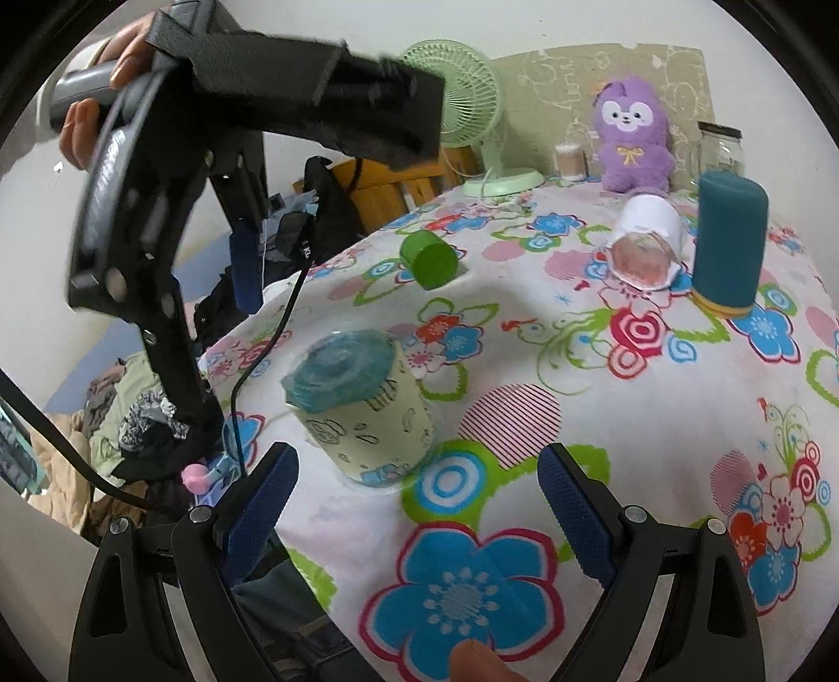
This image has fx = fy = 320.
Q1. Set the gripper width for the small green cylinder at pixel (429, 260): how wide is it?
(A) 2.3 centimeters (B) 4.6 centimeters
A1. B

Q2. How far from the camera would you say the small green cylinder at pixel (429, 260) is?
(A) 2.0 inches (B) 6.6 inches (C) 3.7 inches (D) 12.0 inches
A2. D

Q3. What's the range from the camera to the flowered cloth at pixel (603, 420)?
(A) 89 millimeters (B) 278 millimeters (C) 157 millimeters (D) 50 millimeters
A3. C

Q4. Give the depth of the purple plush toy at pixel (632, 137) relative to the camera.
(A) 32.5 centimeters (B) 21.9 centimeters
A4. A

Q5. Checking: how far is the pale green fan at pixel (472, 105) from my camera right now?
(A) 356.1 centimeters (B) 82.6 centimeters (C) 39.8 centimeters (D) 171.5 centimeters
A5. C

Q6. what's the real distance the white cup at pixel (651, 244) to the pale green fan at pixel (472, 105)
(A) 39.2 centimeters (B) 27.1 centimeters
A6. A

